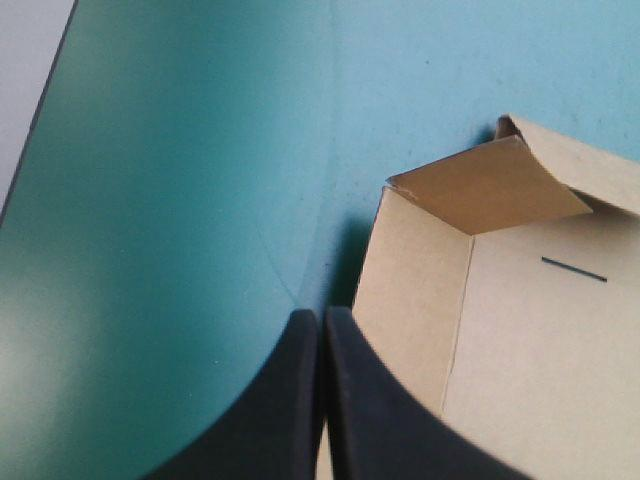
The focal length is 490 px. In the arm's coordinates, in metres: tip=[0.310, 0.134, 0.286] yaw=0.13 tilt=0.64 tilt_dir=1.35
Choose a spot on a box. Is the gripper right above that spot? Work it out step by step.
Box: at (540, 341)
Spot straight below the gripper: (242, 339)
Offset right in the image ≈ 0.209 m
Offset up in the image ≈ -0.007 m
Image right, in the arm's axes = (cos(yaw), sin(yaw)) = (cos(0.13), sin(0.13)) = (0.992, 0.130)
Image up, in the arm's axes = (-sin(yaw), cos(yaw)) = (-0.130, 0.992)
Move = offset right × image right + offset up × image up = 0.209 × (0.992, 0.130) + (-0.007) × (-0.130, 0.992) = (0.208, 0.020) m
Goal = tip + move = (0.310, 0.134) + (0.208, 0.020) = (0.518, 0.154) m
Distance to move = √(0.208² + 0.020²) = 0.209 m
Lined up (within 0.02 m)? 0.209 ≥ 0.02, so no
